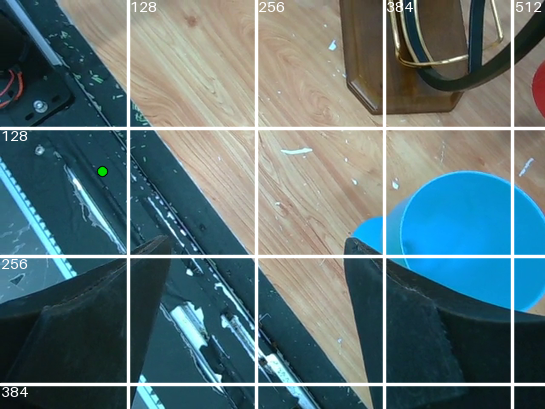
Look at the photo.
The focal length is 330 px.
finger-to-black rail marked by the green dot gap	29.0 centimetres
